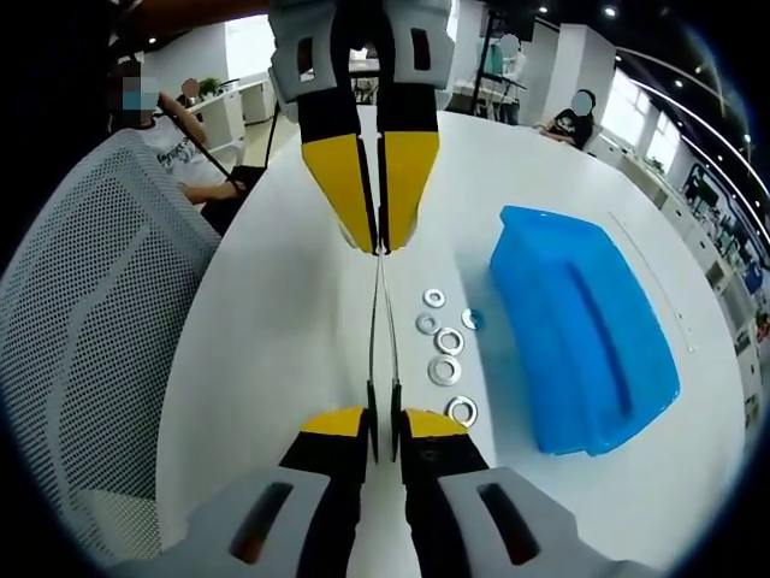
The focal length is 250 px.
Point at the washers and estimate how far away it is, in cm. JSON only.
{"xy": [448, 341], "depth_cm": 15.5}
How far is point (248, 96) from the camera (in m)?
2.473
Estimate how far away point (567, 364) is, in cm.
9.9
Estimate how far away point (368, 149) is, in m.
0.334
